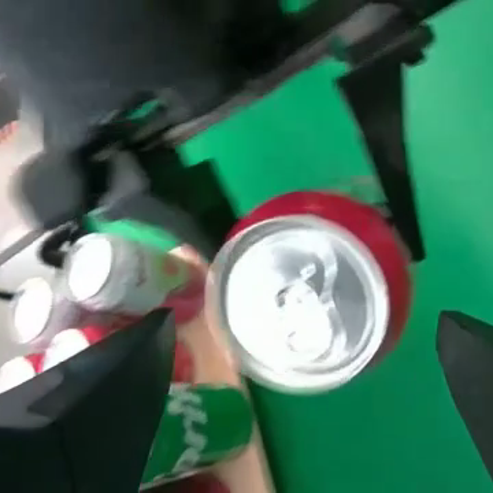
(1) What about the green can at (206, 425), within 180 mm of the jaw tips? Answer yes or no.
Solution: No
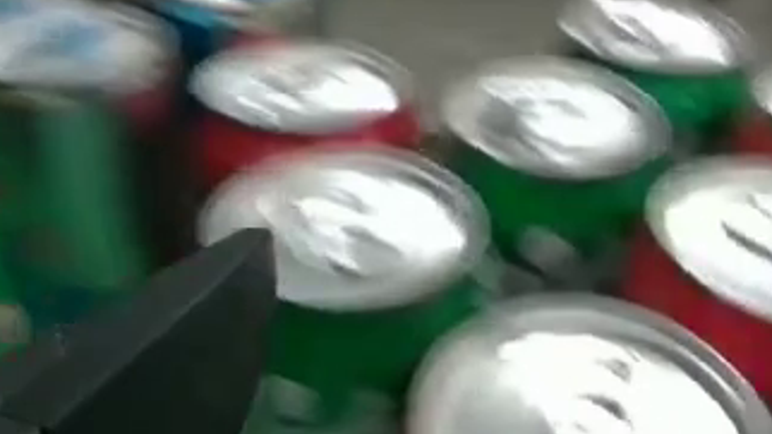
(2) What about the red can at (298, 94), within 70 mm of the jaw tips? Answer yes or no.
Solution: No
